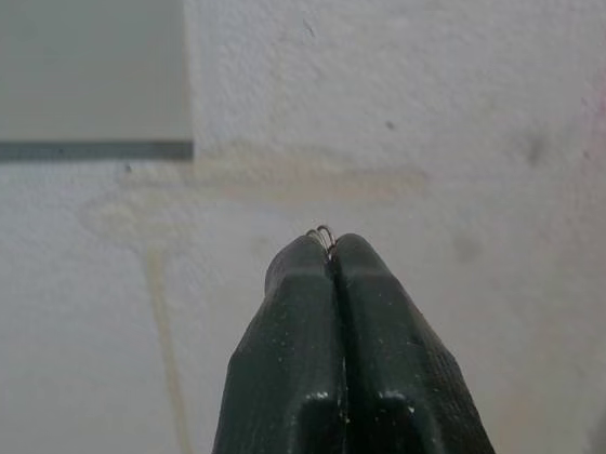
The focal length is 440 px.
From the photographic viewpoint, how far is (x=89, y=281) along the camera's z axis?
0.234 m

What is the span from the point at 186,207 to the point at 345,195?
0.080 metres

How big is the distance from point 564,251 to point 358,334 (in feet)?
0.720

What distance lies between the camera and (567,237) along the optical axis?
0.781ft

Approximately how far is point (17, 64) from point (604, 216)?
29.0cm

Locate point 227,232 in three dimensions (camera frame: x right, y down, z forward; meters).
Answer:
(-0.039, 0.003, 0.227)

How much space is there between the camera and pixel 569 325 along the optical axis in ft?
0.866

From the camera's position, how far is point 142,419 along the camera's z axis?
28.1cm

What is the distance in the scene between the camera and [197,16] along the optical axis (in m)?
0.181

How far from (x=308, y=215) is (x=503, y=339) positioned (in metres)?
0.143

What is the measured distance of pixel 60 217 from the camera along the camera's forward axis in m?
0.217

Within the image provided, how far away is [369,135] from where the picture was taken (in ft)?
0.688

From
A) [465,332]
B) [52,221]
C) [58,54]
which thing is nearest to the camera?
[58,54]

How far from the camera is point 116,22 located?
0.588 ft

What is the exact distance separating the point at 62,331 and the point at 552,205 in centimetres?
27.6

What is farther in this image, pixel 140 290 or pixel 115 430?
pixel 115 430

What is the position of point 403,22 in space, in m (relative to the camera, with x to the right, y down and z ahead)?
(0.042, -0.087, 0.190)

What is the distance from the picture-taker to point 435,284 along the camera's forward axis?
9.71 inches

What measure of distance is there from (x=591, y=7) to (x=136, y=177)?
0.215 m

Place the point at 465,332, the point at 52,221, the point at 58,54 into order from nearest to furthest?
the point at 58,54 < the point at 52,221 < the point at 465,332

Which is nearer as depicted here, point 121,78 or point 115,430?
point 121,78

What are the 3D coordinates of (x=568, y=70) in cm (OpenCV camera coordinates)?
(11.9, -7.0, 20.3)

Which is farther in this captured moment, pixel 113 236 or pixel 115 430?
pixel 115 430
